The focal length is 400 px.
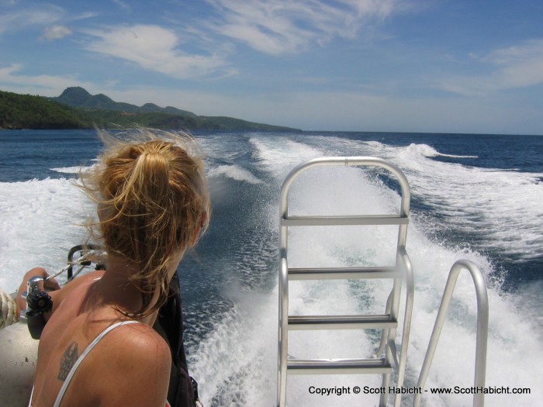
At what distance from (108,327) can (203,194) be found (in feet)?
1.31

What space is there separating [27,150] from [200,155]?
2900 cm

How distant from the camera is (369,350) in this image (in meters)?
3.38

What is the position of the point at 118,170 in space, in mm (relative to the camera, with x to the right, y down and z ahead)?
(-364, -77, 961)

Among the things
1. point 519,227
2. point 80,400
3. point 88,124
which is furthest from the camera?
point 88,124

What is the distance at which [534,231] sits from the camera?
6590 millimetres

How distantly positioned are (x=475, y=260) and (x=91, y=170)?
18.0 feet

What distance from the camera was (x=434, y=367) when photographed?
10.5 feet

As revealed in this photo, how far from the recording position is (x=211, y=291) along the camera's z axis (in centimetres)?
440

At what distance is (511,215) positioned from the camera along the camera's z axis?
25.2 feet

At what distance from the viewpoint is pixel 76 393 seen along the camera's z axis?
31.1 inches

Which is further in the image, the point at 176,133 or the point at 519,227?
the point at 519,227

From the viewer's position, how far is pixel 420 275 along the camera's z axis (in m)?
4.66

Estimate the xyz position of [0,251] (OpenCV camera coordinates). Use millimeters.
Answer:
(-3553, 630, 5305)

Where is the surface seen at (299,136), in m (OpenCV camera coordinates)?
(1.96, -4.68, 28.08)

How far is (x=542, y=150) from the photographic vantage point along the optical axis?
38.7 m

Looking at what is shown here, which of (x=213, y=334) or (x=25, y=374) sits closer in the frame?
(x=25, y=374)

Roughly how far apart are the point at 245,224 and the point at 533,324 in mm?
4179

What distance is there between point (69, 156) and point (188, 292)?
20236 mm

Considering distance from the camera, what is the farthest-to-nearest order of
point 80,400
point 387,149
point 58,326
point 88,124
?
point 88,124, point 387,149, point 58,326, point 80,400

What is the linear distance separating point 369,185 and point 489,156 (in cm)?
2303

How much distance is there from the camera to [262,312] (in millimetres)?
4062

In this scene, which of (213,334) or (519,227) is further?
(519,227)
